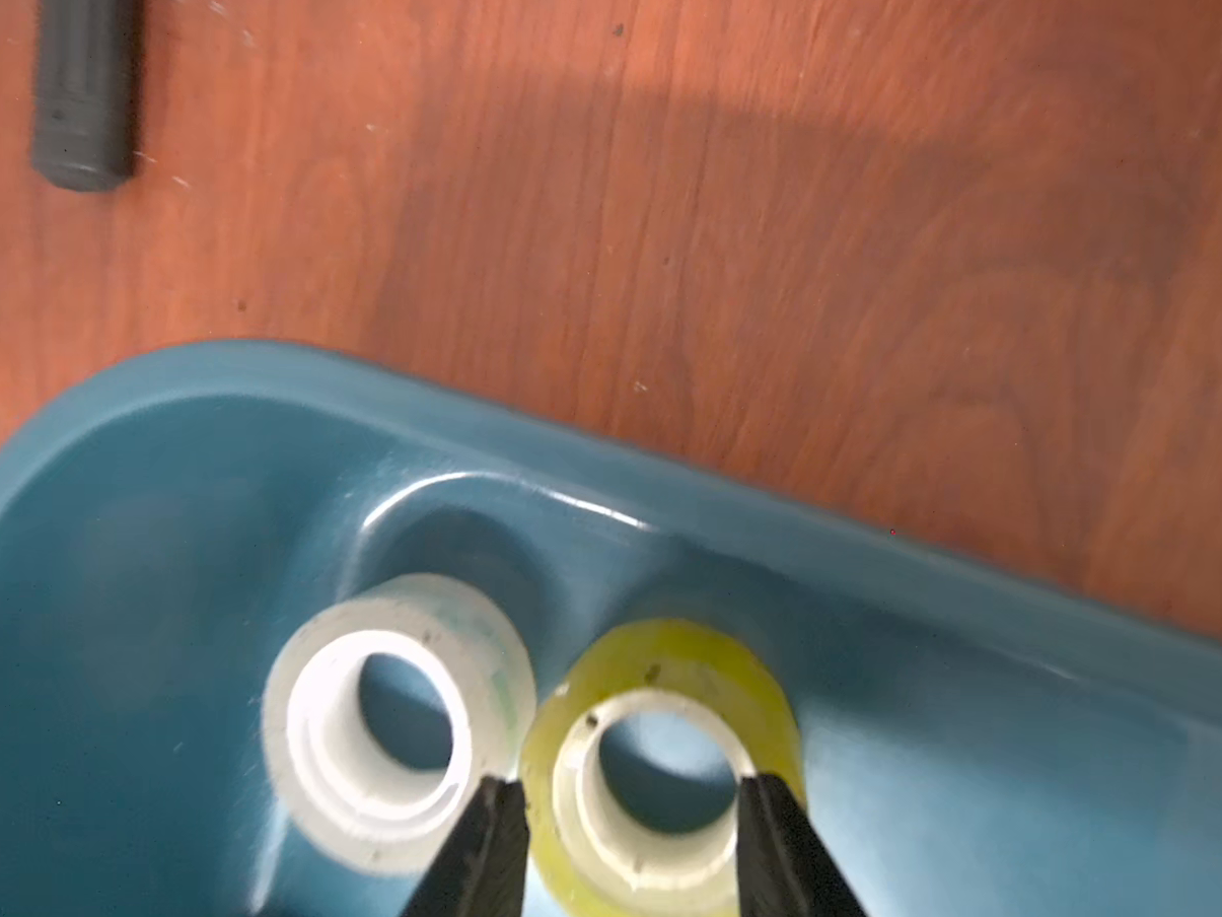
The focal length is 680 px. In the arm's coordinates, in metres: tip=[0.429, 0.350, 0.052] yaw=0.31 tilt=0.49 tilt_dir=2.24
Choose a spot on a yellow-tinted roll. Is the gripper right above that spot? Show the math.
Yellow-tinted roll: pixel (664, 666)
Going straight down, the gripper lands at: (676, 741)
Offset right in the picture ~ -0.001 m
Offset up in the picture ~ 0.017 m
Picture right, in the arm's axes = (cos(yaw), sin(yaw)) = (cos(0.31), sin(0.31)) = (0.952, 0.305)
Picture up, in the arm's axes = (-sin(yaw), cos(yaw)) = (-0.305, 0.952)
Move = offset right * picture right + offset up * picture up = -0.001 * (0.952, 0.305) + 0.017 * (-0.305, 0.952) = (-0.006, 0.016) m
Goal = tip + move = (0.429, 0.350) + (-0.006, 0.016) = (0.423, 0.366) m
Length of the move = sqrt((-0.006)**2 + 0.016**2) = 0.017 m
Lined up (within 0.02 m)? 0.017 < 0.02, so yes
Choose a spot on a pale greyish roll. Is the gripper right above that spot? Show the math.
Pale greyish roll: pixel (380, 710)
Going straight down, the gripper lands at: (676, 741)
Offset right in the picture ~ -0.061 m
Offset up in the picture ~ 0.000 m
Picture right, in the arm's axes = (cos(yaw), sin(yaw)) = (cos(0.31), sin(0.31)) = (0.952, 0.305)
Picture up, in the arm's axes = (-sin(yaw), cos(yaw)) = (-0.305, 0.952)
Move = offset right * picture right + offset up * picture up = -0.061 * (0.952, 0.305) + 0.000 * (-0.305, 0.952) = (-0.058, -0.019) m
Goal = tip + move = (0.429, 0.350) + (-0.058, -0.019) = (0.371, 0.331) m
Length of the move = sqrt((-0.058)**2 + (-0.019)**2) = 0.061 m
Lined up (within 0.02 m)? 0.061 >= 0.02, so no
